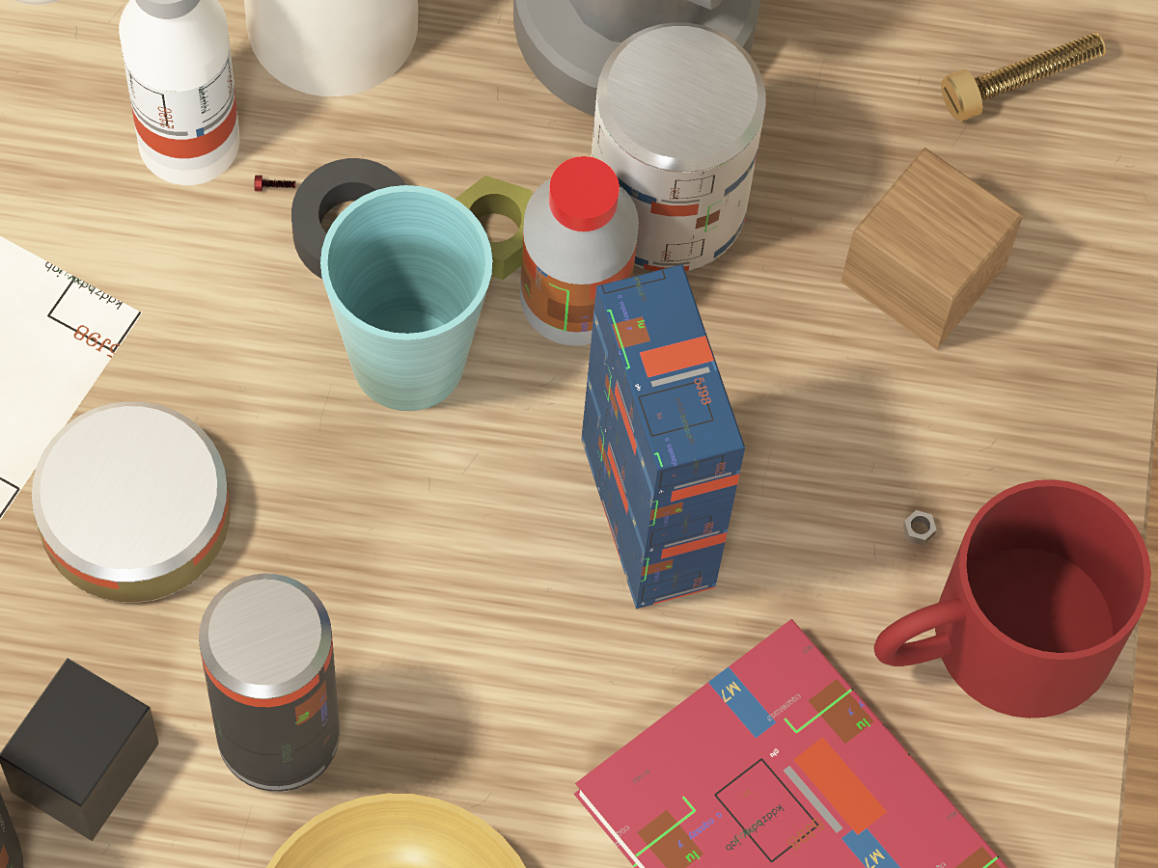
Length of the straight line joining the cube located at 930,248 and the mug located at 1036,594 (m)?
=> 0.16
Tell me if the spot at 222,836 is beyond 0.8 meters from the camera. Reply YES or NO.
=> YES
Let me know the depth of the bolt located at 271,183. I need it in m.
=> 1.60
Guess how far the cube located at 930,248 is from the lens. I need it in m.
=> 1.55
